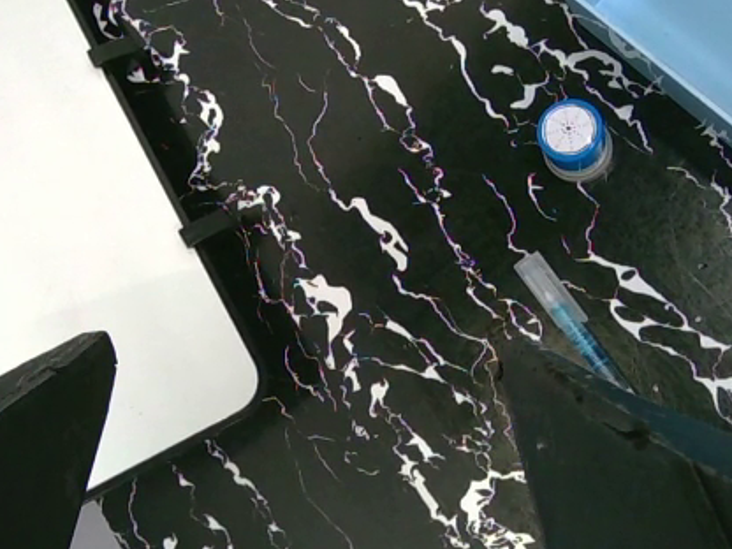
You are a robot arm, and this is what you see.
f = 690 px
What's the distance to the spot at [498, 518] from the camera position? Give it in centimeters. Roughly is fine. 38 cm.
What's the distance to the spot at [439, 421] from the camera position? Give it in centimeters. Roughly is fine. 39 cm.
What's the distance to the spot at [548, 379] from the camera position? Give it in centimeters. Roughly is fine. 12 cm.
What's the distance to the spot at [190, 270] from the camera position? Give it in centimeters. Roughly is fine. 41 cm.
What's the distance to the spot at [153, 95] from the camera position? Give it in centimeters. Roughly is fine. 46 cm.
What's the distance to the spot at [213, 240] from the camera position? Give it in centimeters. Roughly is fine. 45 cm.
